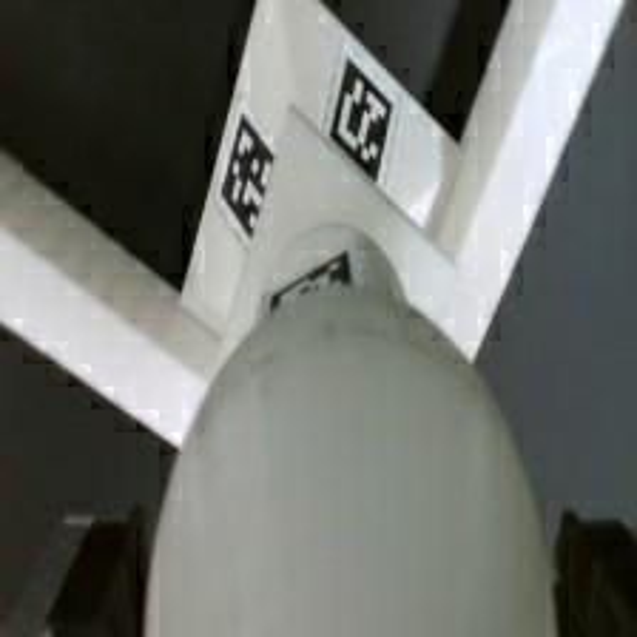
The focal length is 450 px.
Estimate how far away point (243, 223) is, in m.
0.169
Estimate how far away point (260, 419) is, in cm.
5.7
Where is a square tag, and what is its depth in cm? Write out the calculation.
Location: (362, 120)
Opposite edges: (332, 110), (394, 121)
Size in the image = √((394 - 332)² + (121 - 110)²) = 63 px
Physical size ≈ 2.4 cm
Distance from the camera = focal length × physical size / size in the image = 450 × 2.4 / 63 = 17.1 cm
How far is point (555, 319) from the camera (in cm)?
20.9
